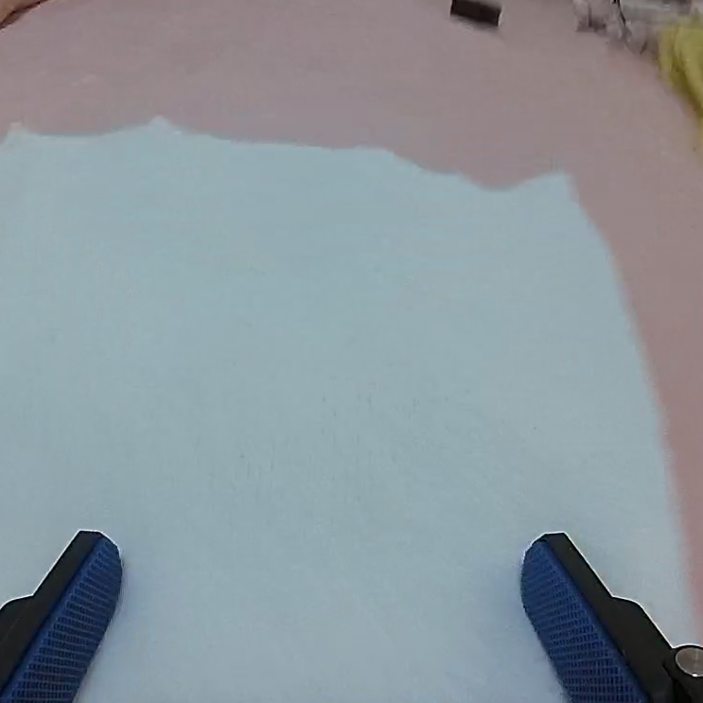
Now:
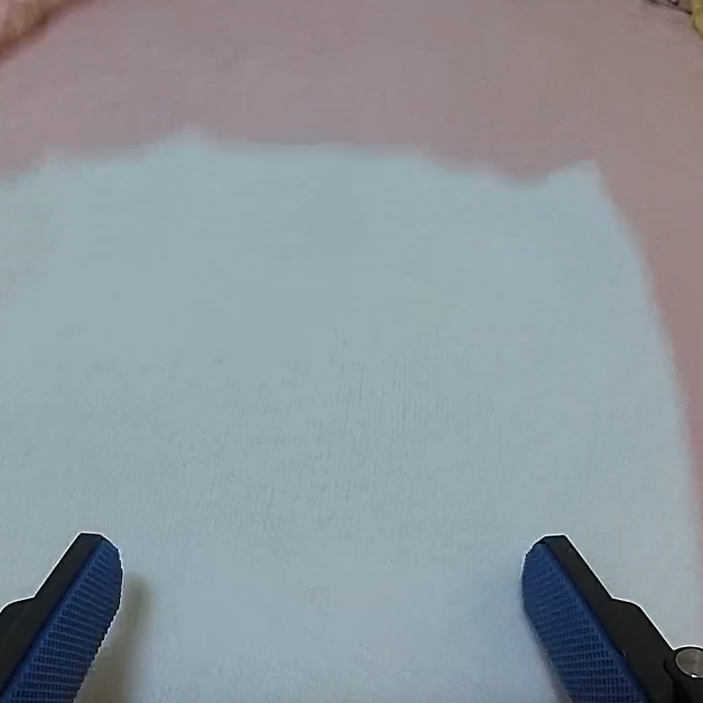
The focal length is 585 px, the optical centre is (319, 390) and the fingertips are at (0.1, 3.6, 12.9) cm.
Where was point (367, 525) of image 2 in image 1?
[359, 520]
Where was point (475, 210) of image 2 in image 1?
[451, 213]
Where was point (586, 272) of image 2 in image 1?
[560, 279]
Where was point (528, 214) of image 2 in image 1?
[504, 224]
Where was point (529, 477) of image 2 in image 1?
[516, 477]
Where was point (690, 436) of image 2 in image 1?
[664, 443]
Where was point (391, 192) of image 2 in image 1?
[367, 190]
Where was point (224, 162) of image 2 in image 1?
[201, 149]
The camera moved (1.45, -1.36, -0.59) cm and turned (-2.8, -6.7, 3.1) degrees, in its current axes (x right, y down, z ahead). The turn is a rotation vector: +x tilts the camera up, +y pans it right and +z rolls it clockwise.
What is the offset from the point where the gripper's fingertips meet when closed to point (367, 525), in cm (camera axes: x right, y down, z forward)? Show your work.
In image 1: (359, 520)
Lens distortion: small
Without the rotation = (359, 520) rotated by (2.8, 6.7, -3.1) degrees = (434, 488)
Disparity in x = 434 - 367 = 67 px
Pixels from centre = 434 - 319 = 115 px
Depth = (focal length * move right - pixels from centre * move ahead) / disparity = (585 * 1.45 - 115 * (-0.59)) / 67 = (848.25 - (-67.85)) / 67 = 916.1 / 67 = 13.7 cm
Right of the camera = (x - centre x) * depth / focal length = (367 - 319) * 13.7 / 585 = 1.1 cm
Down from the camera = (y - centre y) * depth / focal length = (525 - 390) * 13.7 / 585 = 3.2 cm
From the fingertips = (right, down, depth) - fingertips = (1.1, 3.2, 13.7) - (0.1, 3.6, 12.9) = (1.0, -0.4, 0.8) cm
Would closing now pinch that exact spot? maybe
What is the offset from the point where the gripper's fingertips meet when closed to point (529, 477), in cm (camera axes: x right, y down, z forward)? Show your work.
In image 1: (516, 477)
Lens distortion: small
Without the rotation = (516, 477) rotated by (2.8, 6.7, -3.1) degrees = (598, 438)
Disparity in x = 598 - 529 = 69 px
Pixels from centre = 598 - 319 = 279 px
Depth = (focal length * move right - pixels from centre * move ahead) / disparity = (585 * 1.45 - 279 * (-0.59)) / 69 = (848.25 - (-164.61)) / 69 = 1012.86 / 69 = 14.7 cm
Right of the camera ≈ 5.5 cm
Down from the camera ≈ 2.3 cm
From the fingertips = (right, down, depth) - fingertips = (5.5, 2.3, 14.7) - (0.1, 3.6, 12.9) = (5.4, -1.3, 1.8) cm
Would closing now pinch that exact spot? no
